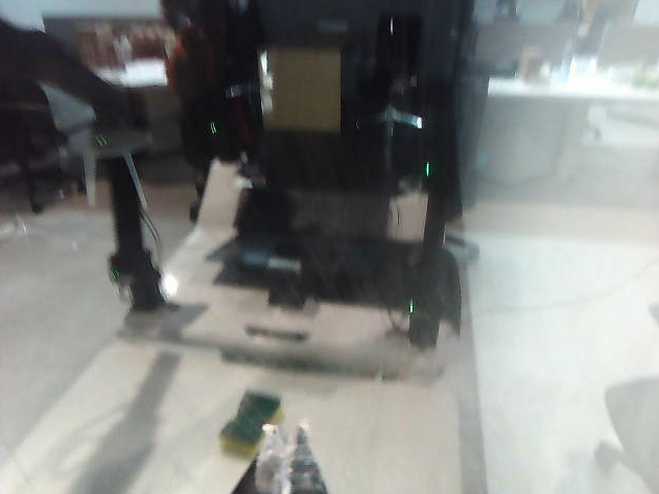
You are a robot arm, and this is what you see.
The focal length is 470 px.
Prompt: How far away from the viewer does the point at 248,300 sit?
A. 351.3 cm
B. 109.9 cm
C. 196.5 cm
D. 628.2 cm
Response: B. 109.9 cm

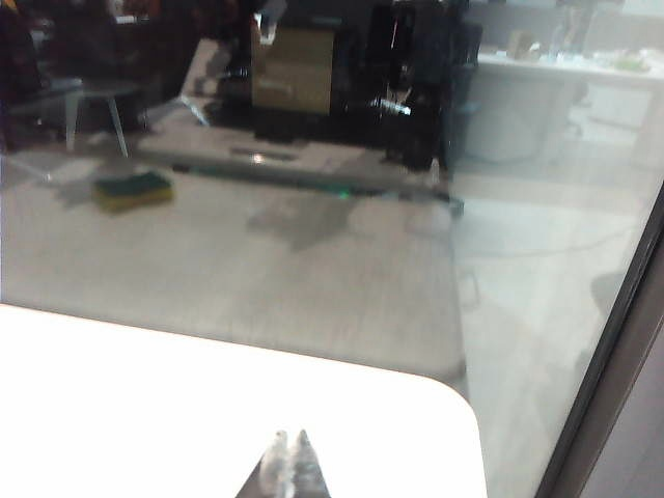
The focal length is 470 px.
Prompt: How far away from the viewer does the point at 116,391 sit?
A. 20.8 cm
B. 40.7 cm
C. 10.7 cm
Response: B. 40.7 cm

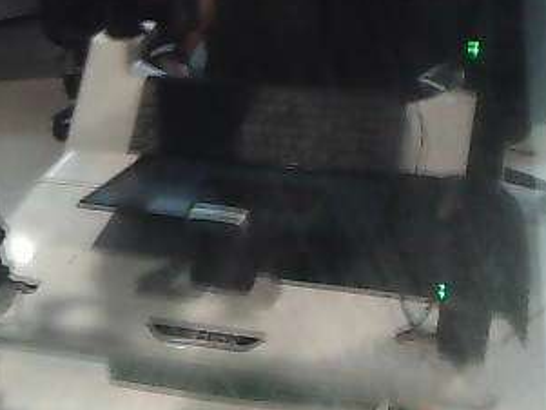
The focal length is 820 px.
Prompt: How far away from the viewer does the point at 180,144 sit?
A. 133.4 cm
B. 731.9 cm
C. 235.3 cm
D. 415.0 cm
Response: A. 133.4 cm

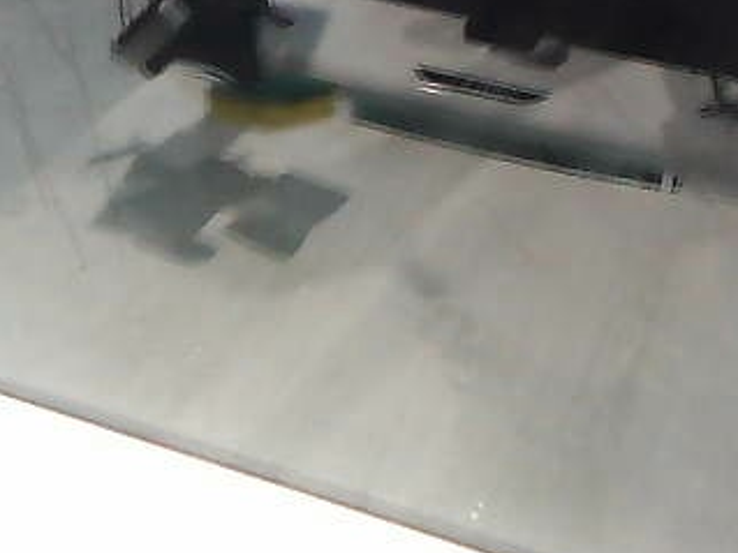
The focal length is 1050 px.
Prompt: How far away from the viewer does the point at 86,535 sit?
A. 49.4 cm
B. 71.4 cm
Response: B. 71.4 cm

